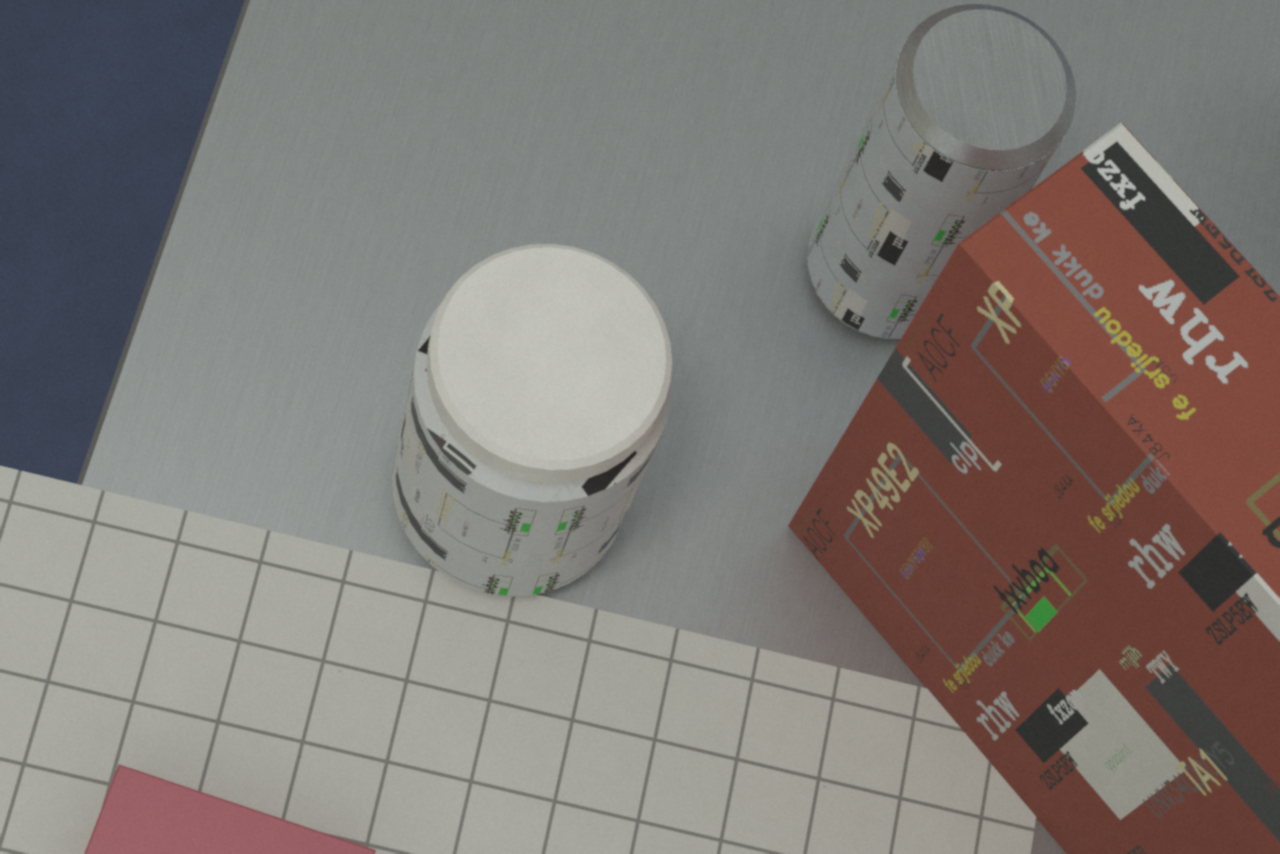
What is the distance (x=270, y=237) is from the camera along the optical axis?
926 millimetres

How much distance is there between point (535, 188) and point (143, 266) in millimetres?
907

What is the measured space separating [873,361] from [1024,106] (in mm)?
137

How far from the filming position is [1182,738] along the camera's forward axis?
780 millimetres

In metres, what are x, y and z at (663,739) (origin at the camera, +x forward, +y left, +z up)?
(0.885, -0.007, -0.095)

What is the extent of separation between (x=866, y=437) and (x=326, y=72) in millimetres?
237

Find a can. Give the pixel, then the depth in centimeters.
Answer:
(938, 160), 82.9 centimeters

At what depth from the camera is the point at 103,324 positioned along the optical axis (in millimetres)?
1793

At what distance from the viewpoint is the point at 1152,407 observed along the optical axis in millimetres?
709

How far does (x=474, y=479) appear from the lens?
0.806 meters

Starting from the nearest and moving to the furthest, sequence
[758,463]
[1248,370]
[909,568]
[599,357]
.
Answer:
[1248,370] < [599,357] < [909,568] < [758,463]

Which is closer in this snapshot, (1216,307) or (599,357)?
(1216,307)

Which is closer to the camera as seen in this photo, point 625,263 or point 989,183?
point 989,183

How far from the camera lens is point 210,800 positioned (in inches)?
32.69

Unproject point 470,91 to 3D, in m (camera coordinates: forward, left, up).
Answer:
(0.955, 0.056, 0.110)

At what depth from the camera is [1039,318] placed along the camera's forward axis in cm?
71.3

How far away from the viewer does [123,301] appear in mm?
1800

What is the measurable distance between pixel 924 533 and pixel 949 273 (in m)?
0.126
